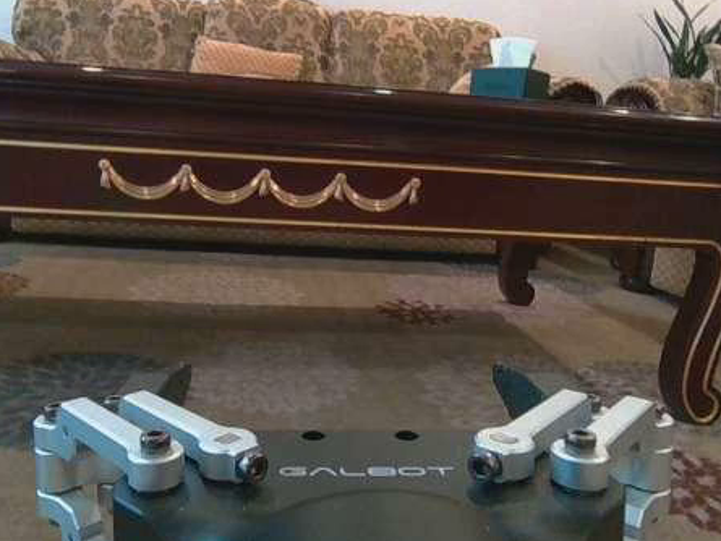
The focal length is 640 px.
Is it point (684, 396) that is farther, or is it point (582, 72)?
point (582, 72)

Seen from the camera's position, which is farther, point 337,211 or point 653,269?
point 653,269

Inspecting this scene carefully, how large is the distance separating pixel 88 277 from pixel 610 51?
2717 mm

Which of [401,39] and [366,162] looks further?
[401,39]

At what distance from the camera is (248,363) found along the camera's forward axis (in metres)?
1.211

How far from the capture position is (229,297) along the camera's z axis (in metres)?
1.630

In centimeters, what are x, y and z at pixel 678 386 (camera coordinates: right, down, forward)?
(53.7, 19.5, 112.9)

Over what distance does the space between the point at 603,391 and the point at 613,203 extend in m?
0.411

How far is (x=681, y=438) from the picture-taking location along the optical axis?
1075 mm

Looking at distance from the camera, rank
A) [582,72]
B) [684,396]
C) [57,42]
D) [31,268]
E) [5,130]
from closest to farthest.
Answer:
1. [5,130]
2. [684,396]
3. [31,268]
4. [57,42]
5. [582,72]

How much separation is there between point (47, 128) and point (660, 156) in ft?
2.954

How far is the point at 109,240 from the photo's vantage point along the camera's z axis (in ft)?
6.705

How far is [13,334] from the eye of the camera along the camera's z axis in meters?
1.232

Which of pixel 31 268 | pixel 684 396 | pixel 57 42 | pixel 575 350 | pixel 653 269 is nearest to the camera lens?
pixel 684 396

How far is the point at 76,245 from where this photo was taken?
6.641 feet

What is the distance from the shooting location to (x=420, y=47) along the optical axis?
2.667 m

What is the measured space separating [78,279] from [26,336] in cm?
44.6

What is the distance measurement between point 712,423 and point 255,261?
1341 millimetres

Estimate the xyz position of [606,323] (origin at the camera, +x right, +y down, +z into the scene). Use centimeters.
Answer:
(63.5, 13.4, 170.3)

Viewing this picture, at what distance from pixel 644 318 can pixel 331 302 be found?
0.847 metres

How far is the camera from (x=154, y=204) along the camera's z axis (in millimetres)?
870

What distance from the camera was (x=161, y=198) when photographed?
87.0cm

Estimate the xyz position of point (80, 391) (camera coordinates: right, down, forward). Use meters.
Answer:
(-0.462, 0.199, 1.024)
